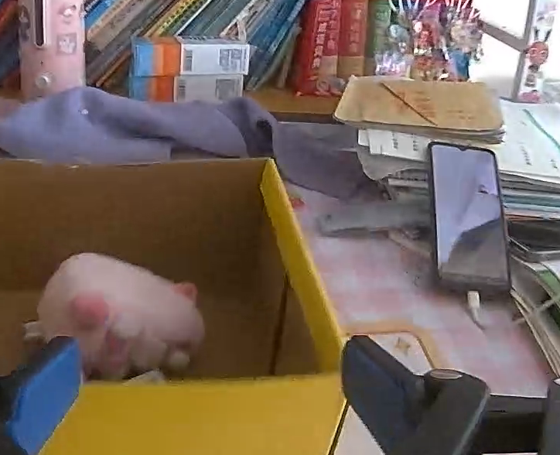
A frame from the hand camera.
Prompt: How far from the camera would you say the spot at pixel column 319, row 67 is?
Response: about 0.788 m

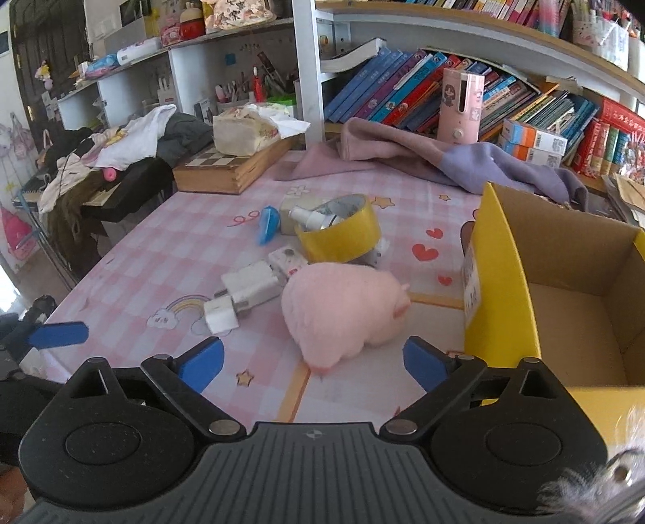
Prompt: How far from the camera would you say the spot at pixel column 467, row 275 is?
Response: about 0.296 m

